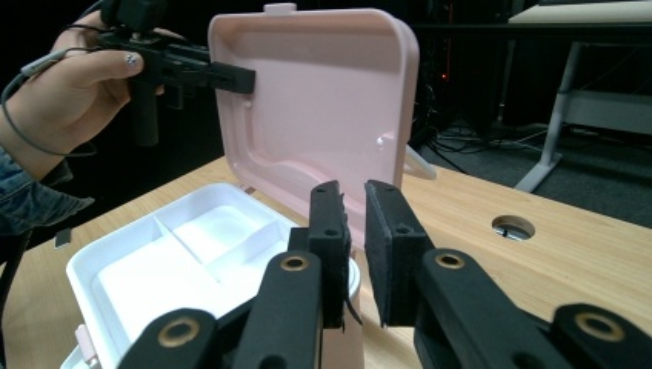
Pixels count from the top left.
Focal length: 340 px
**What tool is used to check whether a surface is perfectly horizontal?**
A spirit level

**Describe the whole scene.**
A wooden table holds a white tray with compartments, and a pink plastic lid is held upright beside it by a black device in someone's hand. The dark jaws of another gripper reach in from the bottom of the view. Behind the table there are cables on a dark floor and a grey metal table leg.

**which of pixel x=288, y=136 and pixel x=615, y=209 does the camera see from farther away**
Pixel x=615, y=209 is deeper.

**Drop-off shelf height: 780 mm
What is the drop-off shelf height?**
The drop-off shelf height is 780 mm.

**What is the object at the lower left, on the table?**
It is a white tray divided into compartments.

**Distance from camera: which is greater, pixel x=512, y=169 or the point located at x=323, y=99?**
Pixel x=512, y=169 is further away.

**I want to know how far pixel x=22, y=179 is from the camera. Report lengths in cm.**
That's 29 cm.

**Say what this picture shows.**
A black gripper is in front of a wooden table with a white divided tray and a pink plastic lid, which a hand-held device is holding up.

